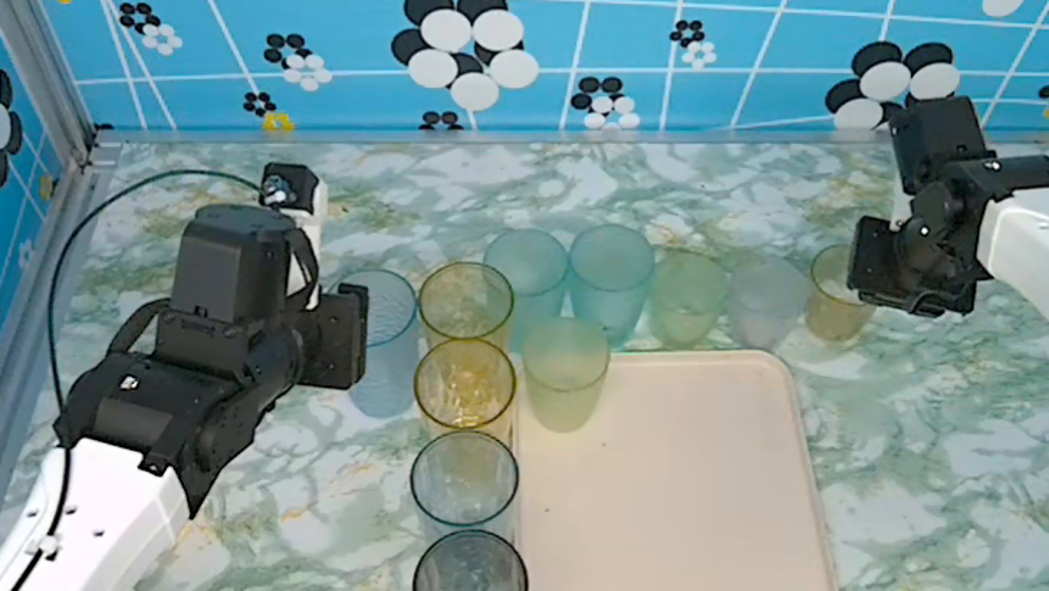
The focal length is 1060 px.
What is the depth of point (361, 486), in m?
0.959
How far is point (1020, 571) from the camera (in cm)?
90.4
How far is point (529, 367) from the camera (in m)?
0.929
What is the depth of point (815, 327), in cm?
104.3
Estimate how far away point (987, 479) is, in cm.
95.8
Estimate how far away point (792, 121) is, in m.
1.272
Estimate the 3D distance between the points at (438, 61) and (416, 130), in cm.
12.0
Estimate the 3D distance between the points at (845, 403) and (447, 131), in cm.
55.2
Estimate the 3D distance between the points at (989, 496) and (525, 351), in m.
0.436
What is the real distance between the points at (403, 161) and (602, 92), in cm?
24.6
